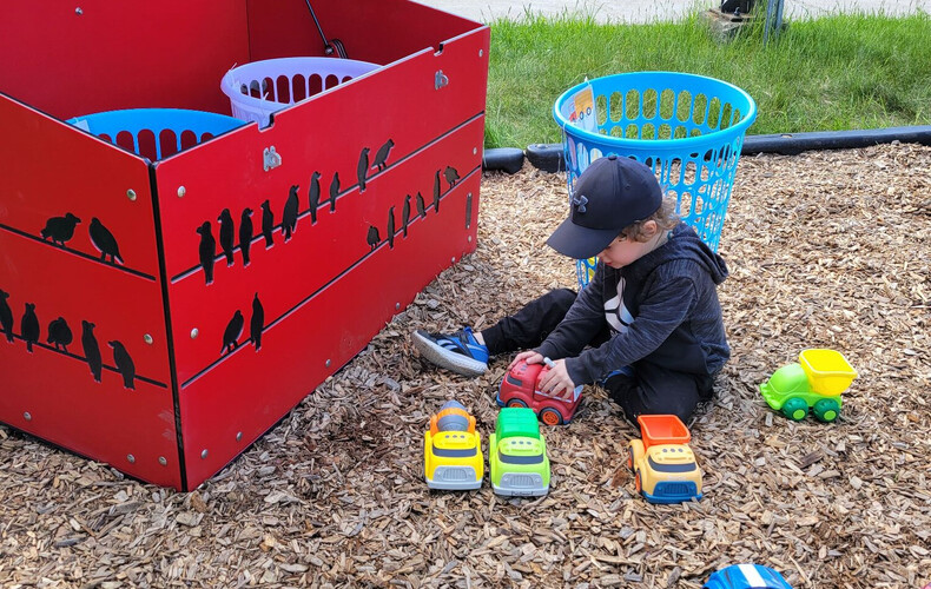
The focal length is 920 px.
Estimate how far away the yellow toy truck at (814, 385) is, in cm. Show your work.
Opposite edges: (760, 385), (851, 385)
Real size: about 26.3 cm
Size in the image = 851 - 760 = 91 px
Distance = focal length * real size / size in the image = 920 * 26.3 / 91 = 265.9 cm
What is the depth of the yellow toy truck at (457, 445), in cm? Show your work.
Opposite edges: (454, 400), (453, 490)
Real size: about 23.0 cm
Size in the image = sqrt((454 - 453)^2 + (490 - 400)^2) = 90 px
Distance = focal length * real size / size in the image = 920 * 23.0 / 90 = 235.1 cm
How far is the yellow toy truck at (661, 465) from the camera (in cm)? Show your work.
Opposite edges: (665, 415), (665, 504)
Real size: about 22.7 cm
Size in the image = 504 - 415 = 89 px
Distance = focal length * real size / size in the image = 920 * 22.7 / 89 = 234.7 cm
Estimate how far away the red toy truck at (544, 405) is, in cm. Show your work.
Opposite edges: (503, 375), (578, 405)
Real size: about 23.1 cm
Size in the image = sqrt((578 - 503)^2 + (405 - 375)^2) = 81 px
Distance = focal length * real size / size in the image = 920 * 23.1 / 81 = 262.4 cm
